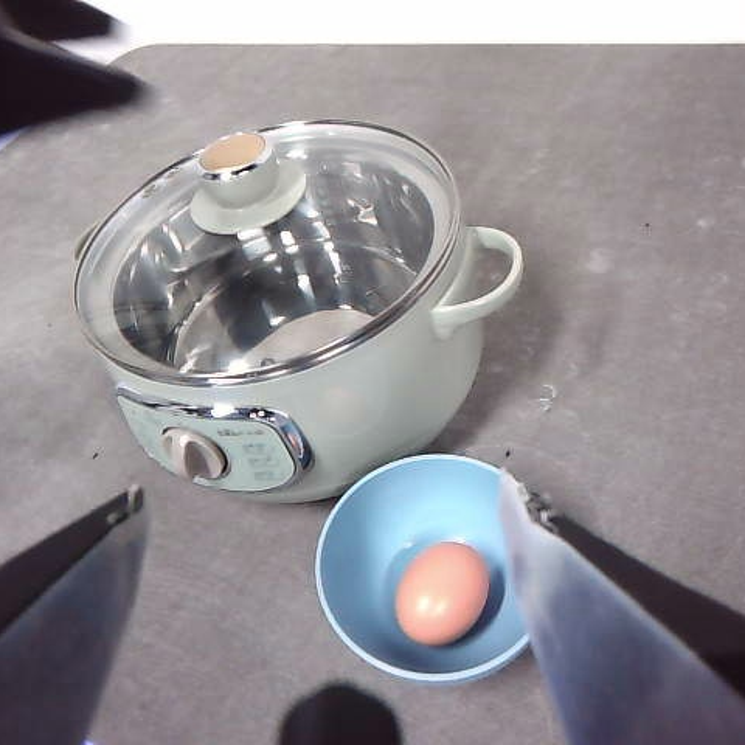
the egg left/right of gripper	Right.
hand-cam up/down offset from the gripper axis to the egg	Down 16cm.
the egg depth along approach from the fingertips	17cm.
